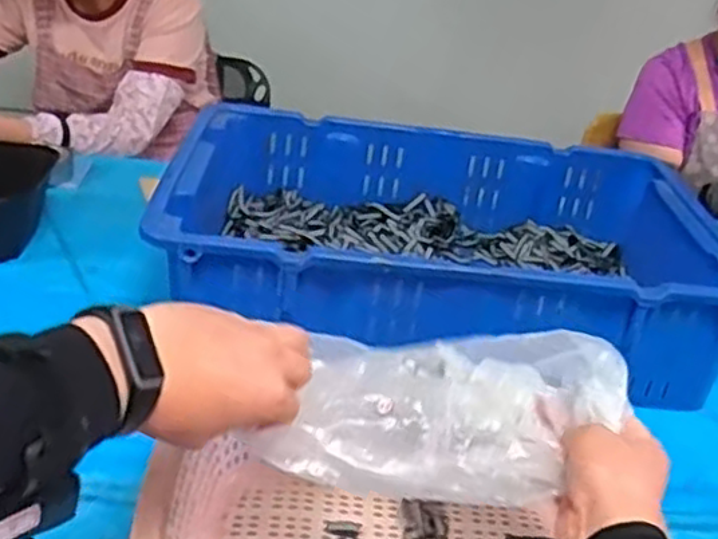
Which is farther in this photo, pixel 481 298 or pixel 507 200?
pixel 507 200

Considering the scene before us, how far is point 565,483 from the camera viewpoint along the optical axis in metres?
0.544

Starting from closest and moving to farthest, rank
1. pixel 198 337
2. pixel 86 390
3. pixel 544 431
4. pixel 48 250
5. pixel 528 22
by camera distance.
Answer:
pixel 86 390
pixel 198 337
pixel 544 431
pixel 48 250
pixel 528 22

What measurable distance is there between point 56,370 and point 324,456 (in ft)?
0.638

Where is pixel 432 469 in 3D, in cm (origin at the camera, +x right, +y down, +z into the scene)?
(4.7, 12.9, 53.5)

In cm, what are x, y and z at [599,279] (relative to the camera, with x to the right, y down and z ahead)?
(24.6, 1.0, 83.2)

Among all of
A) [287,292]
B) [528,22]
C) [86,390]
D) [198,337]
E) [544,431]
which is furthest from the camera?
[528,22]

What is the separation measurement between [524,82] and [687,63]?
1.072 meters

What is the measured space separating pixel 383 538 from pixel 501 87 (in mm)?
2078

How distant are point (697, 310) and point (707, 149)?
2.537ft

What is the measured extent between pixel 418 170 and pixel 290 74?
1465 millimetres

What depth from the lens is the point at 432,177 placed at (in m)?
1.214

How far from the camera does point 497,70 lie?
2.557 m

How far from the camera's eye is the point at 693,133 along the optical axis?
151.3 centimetres

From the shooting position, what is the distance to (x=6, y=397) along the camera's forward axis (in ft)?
1.201

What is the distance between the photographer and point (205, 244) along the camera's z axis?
80.5 cm

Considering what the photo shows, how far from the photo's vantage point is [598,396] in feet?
1.906

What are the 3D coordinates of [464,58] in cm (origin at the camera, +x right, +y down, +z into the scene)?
(32.7, -65.4, 254.3)

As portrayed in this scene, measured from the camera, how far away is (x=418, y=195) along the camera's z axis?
1.227 m

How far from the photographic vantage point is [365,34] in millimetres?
2544

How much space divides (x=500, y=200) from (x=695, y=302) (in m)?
0.424

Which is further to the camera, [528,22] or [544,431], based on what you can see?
[528,22]

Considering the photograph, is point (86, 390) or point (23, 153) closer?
point (86, 390)
